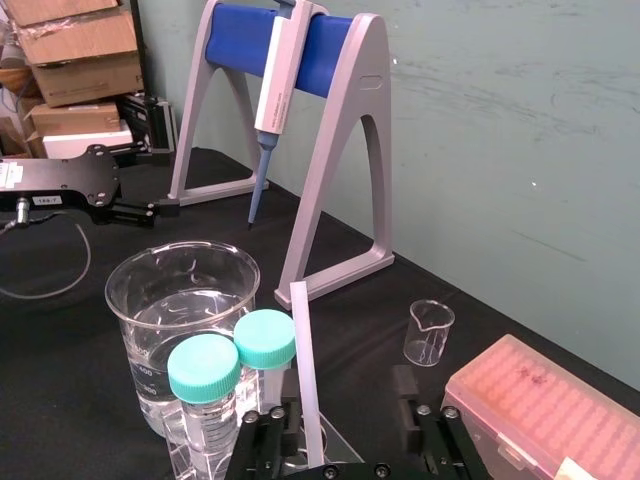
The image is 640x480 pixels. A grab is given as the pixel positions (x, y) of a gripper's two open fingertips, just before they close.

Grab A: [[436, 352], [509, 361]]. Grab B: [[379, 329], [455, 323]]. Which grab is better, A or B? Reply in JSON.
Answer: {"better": "B", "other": "finger_hits_object"}

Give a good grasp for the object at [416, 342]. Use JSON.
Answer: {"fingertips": [[393, 327], [457, 349]]}

